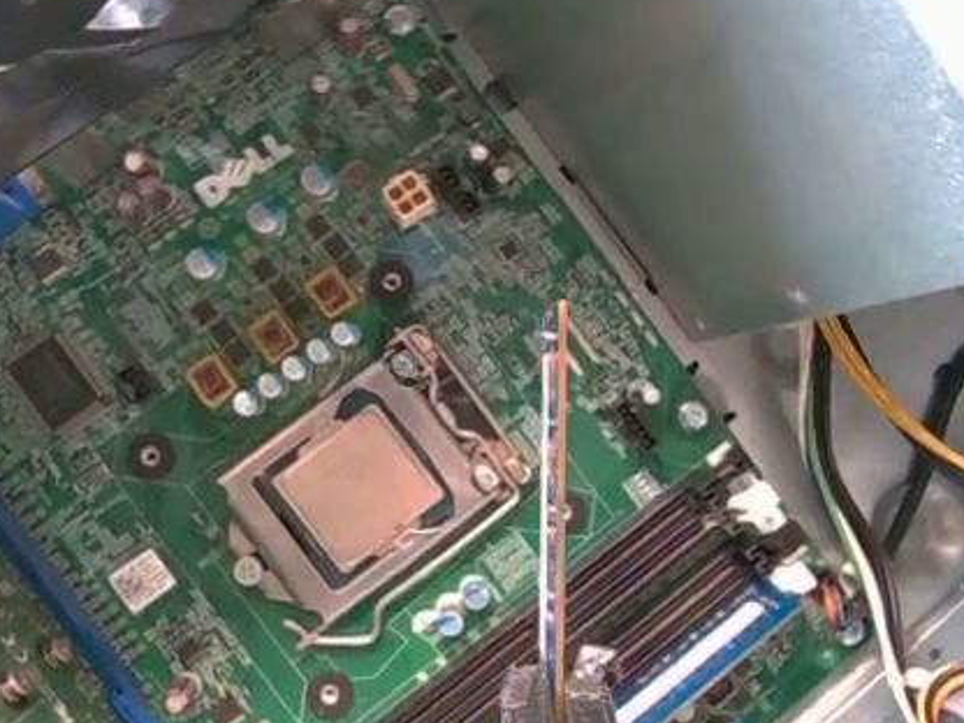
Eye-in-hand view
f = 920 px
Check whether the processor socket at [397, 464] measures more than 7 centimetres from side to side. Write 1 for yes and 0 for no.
0
